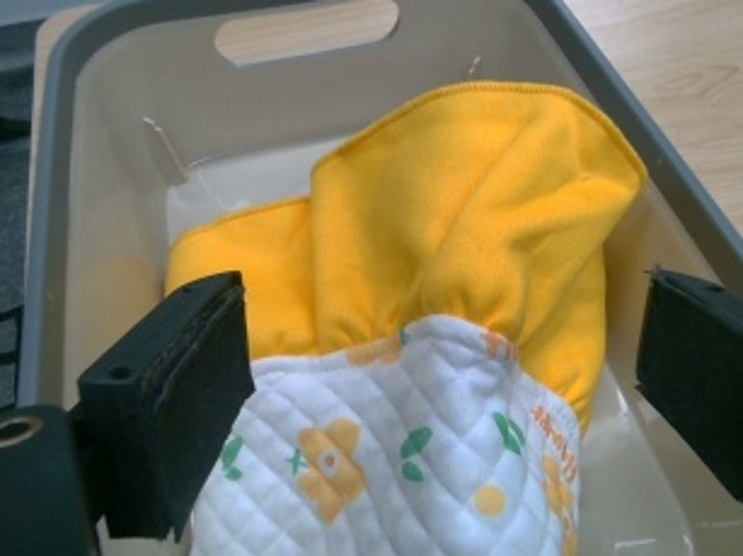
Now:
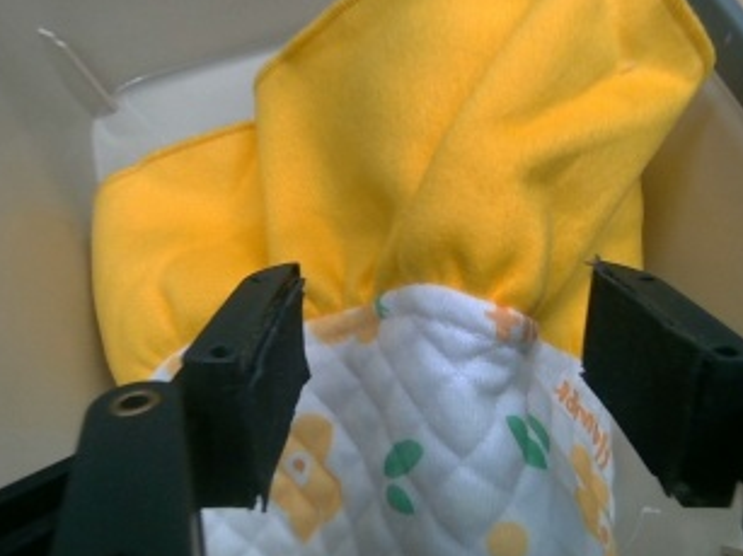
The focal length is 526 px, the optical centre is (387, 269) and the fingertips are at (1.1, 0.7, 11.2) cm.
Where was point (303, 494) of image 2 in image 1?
[331, 484]
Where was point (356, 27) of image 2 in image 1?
[396, 137]
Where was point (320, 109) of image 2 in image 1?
[363, 192]
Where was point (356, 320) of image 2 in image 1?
[383, 347]
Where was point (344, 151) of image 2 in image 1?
[380, 222]
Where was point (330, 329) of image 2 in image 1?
[361, 355]
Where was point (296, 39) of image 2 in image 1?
[349, 141]
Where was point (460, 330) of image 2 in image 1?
[463, 346]
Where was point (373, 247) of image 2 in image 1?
[399, 294]
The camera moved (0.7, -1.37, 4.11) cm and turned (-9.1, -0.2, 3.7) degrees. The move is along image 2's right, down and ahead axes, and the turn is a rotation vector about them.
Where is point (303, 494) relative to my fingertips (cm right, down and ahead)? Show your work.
Match in image 1: (331, 484)
Lens distortion: small
Corrected for the turn = (331, 484) rotated by (9.1, 0.2, -3.7) degrees = (346, 395)
Parallax in y = 395 - 494 = -99 px
Pixels from centre = 395 - 269 = 126 px
Depth = (focal length * move down - pixels from centre * move ahead) / parallax = (526 * (-1.37) - 126 * 4.11) / (-99) = (-720.62 - 517.86) / (-99) = -1238.48 / (-99) = 12.5 cm
Right of the camera = (x - centre x) * depth / focal length = (303 - 387) * 12.5 / 526 = -2.0 cm
Down from the camera = (y - centre y) * depth / focal length = (494 - 269) * 12.5 / 526 = 5.3 cm
From the fingertips = (right, down, depth) - fingertips = (-2.0, 5.3, 12.5) - (1.1, 0.7, 11.2) = (-3.1, 4.6, 1.3) cm
If I closed now, would that point be between the fingertips? no
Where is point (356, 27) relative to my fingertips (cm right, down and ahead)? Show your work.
Match in image 1: (396, 137)
Lens distortion: small
Corrected for the turn = (396, 137) rotated by (9.1, 0.2, -3.7) degrees = (387, 43)
Parallax in x = 387 - 356 = 31 px
Pixels from centre = 387 - 387 = 0 px
Depth = (focal length * move right - pixels from centre * move ahead) / parallax = (526 * 0.7 - 0 * 4.11) / 31 = (368.2 - 0) / 31 = 368.2 / 31 = 11.9 cm
Right of the camera = (x - centre x) * depth / focal length = (356 - 387) * 11.9 / 526 = -0.7 cm
Down from the camera = (y - centre y) * depth / focal length = (27 - 269) * 11.9 / 526 = -5.5 cm
From the fingertips = (right, down, depth) - fingertips = (-0.7, -5.5, 11.9) - (1.1, 0.7, 11.2) = (-1.8, -6.2, 0.7) cm
If I closed now, would that point be between the fingertips? no
